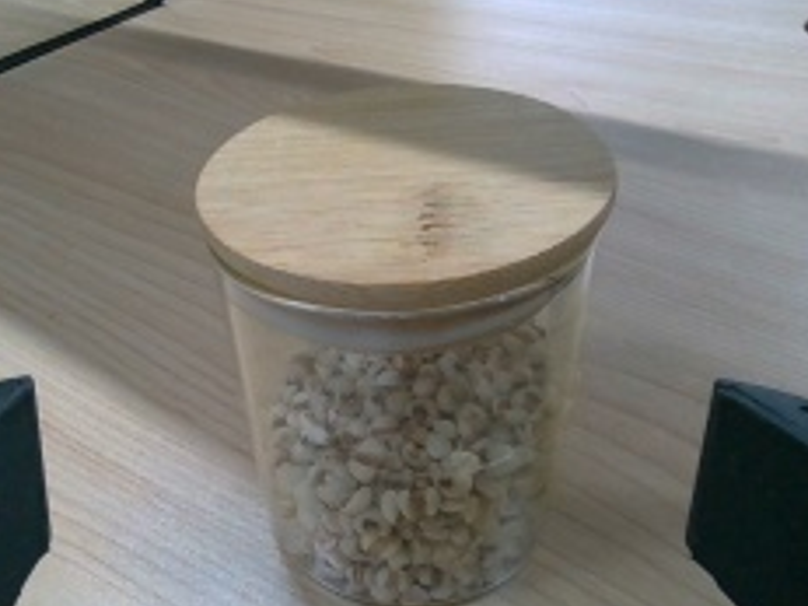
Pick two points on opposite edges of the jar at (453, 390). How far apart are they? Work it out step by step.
Physical size ≈ 9.9 cm
Endpoints: (383, 94), (500, 584)
Size in pixels = √((500 - 383)² + (584 - 94)²) = 504 px
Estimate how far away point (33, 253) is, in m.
0.279
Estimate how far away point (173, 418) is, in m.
0.207
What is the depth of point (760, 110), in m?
0.300
